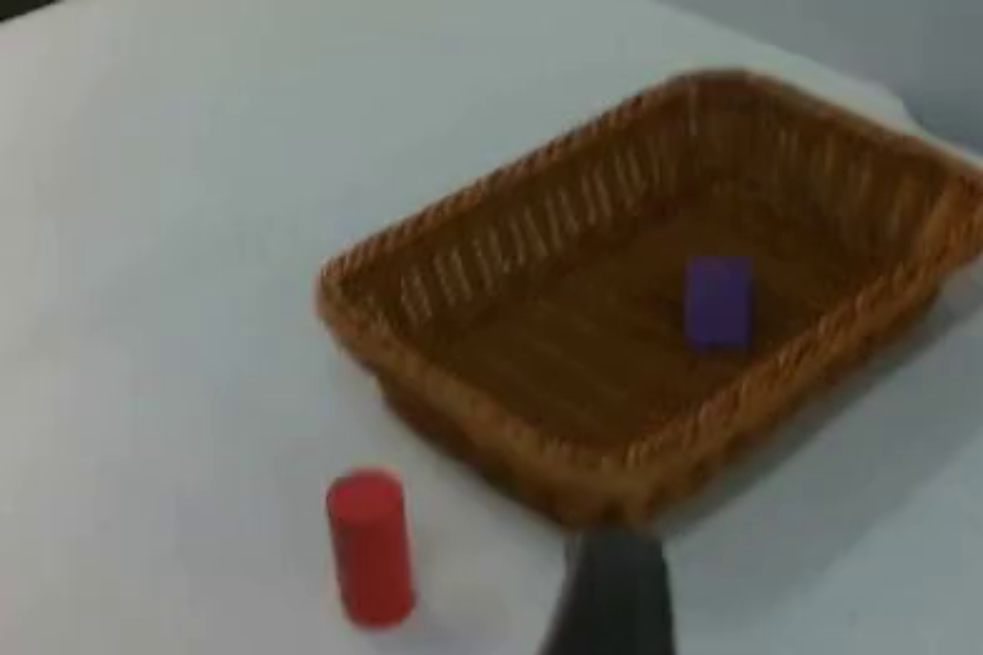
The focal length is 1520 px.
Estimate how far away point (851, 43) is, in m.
0.927
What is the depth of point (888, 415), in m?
0.683
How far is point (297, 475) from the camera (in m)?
0.660
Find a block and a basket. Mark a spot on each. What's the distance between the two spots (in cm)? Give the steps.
Block: pixel (713, 277), depth ≈ 70.7 cm
Basket: pixel (512, 314), depth ≈ 73.9 cm
Gap across the image ≈ 9.5 cm
Depth gap = 73.9 − 70.7 = 3.2 cm
Distance = √(gap across the image² + depth gap²) = √(9.5² + 3.2²) = 10.0 cm
